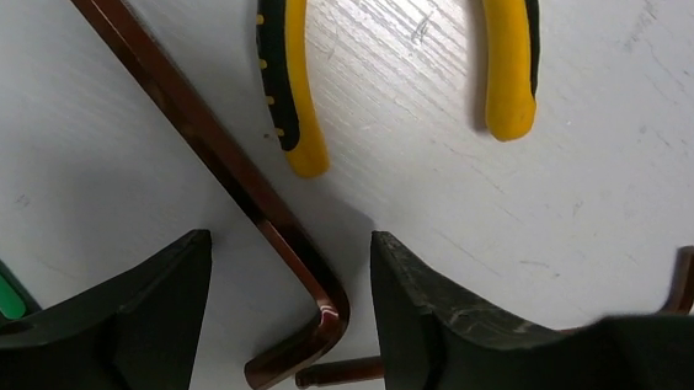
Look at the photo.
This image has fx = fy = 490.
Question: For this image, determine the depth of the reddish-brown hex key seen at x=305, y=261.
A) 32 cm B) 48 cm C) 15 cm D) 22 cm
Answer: C) 15 cm

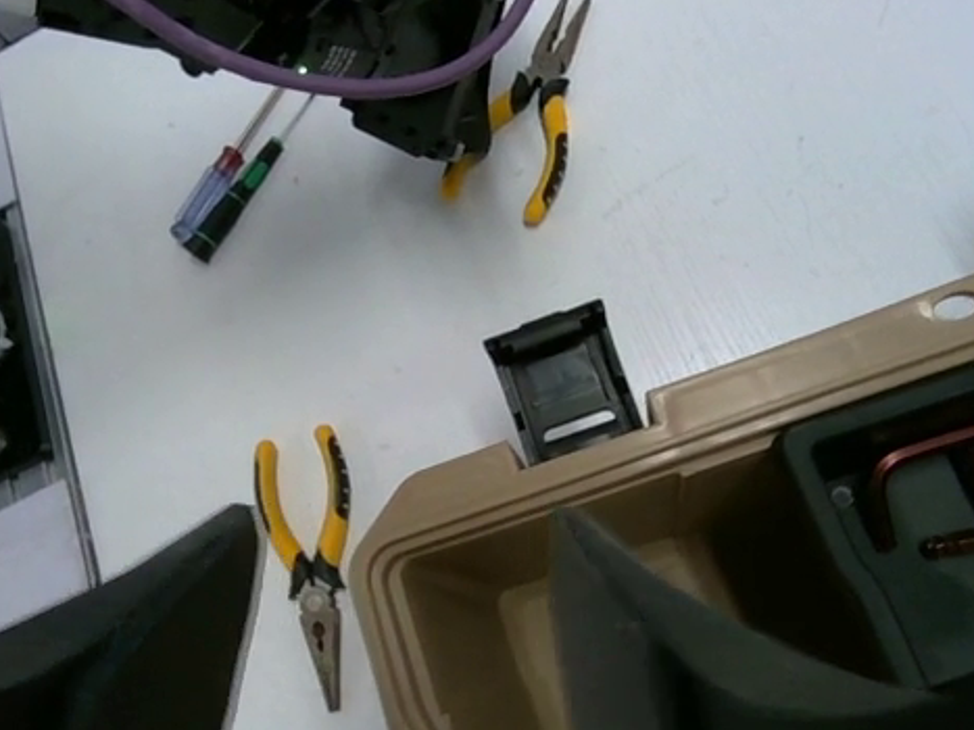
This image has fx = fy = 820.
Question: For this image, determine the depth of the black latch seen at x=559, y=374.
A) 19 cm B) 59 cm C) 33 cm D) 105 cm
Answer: C) 33 cm

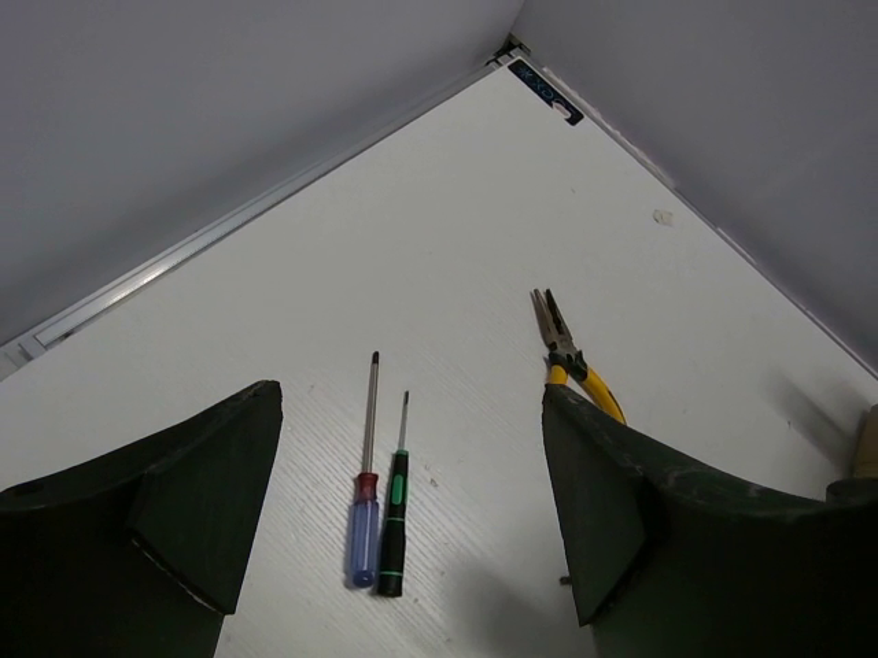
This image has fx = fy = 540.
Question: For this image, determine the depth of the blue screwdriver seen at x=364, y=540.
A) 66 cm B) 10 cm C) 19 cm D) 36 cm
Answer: D) 36 cm

